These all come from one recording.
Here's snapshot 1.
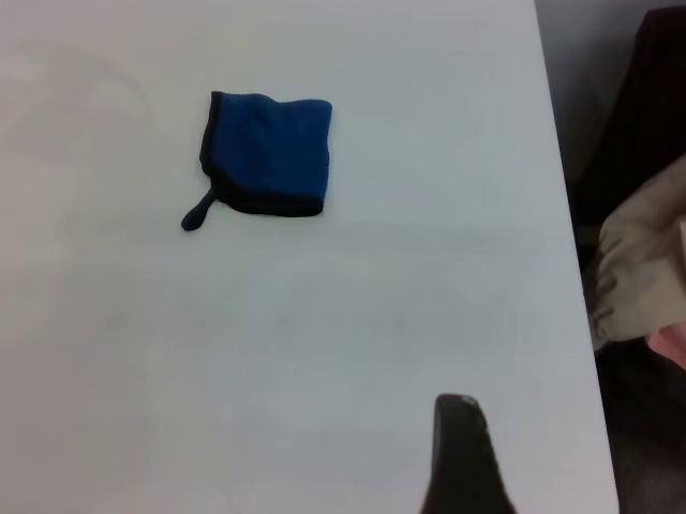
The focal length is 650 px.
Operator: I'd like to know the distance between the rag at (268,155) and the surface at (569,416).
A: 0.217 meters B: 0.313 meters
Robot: B
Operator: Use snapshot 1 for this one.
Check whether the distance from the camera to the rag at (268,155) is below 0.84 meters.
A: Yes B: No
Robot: A
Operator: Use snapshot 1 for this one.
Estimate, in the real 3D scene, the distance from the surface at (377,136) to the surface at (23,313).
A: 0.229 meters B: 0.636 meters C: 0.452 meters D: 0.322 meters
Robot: D
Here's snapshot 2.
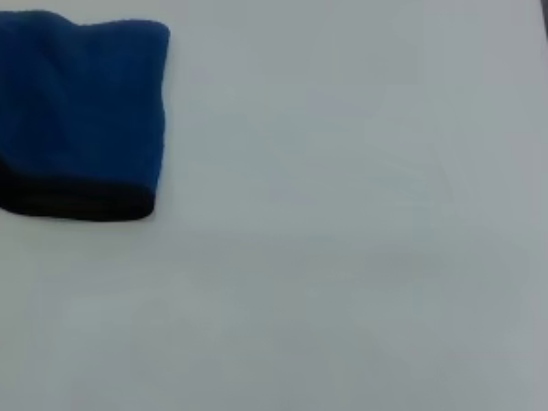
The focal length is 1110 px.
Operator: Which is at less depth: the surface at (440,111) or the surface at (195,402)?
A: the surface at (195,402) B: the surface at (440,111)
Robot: A
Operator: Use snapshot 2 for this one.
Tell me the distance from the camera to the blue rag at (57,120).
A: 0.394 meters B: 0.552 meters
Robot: B
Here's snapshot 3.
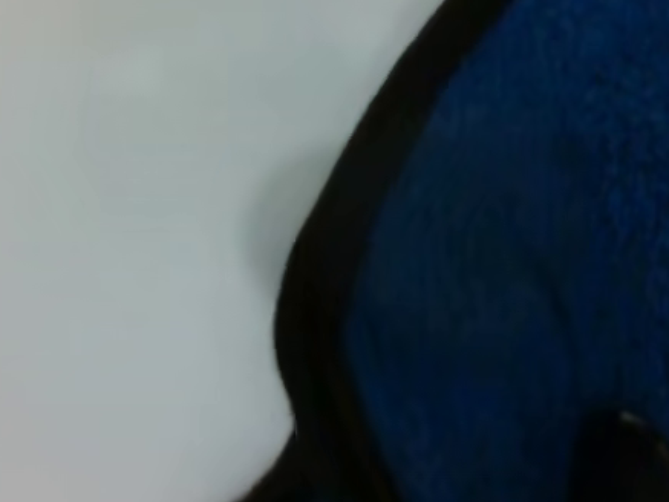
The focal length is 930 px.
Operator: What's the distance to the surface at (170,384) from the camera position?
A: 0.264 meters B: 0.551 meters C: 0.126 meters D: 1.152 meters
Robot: C
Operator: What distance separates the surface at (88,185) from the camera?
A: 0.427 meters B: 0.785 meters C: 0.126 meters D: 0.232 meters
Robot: C
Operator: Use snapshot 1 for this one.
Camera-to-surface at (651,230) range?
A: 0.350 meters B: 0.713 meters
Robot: B
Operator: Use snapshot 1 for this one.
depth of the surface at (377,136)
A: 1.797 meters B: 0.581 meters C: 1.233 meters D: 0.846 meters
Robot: B
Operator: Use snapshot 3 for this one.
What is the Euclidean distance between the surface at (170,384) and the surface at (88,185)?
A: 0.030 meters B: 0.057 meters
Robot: A
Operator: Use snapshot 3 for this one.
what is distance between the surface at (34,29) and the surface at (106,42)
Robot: 0.011 meters
